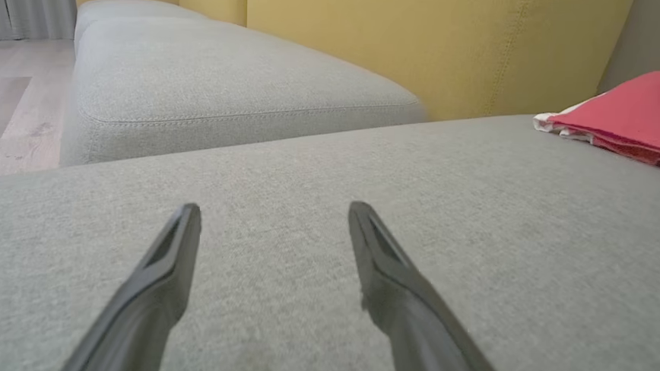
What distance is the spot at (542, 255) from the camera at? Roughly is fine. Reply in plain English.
Maybe 174 millimeters.
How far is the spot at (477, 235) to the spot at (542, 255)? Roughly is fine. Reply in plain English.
Around 26 millimeters.
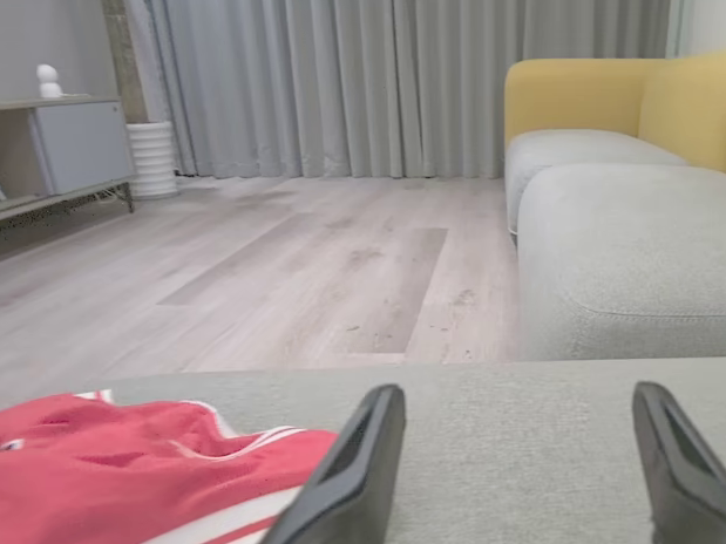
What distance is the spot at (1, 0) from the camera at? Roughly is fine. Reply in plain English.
Maybe 2823 millimeters.
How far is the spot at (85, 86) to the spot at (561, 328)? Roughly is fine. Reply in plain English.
Around 3178 millimeters.
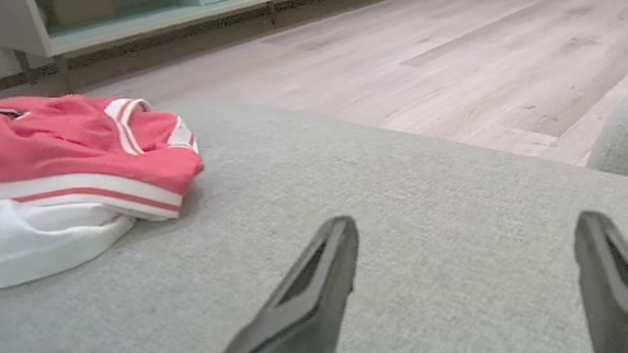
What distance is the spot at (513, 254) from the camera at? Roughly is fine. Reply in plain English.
Maybe 257 millimeters.
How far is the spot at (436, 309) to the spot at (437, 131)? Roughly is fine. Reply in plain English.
Around 1132 millimeters.
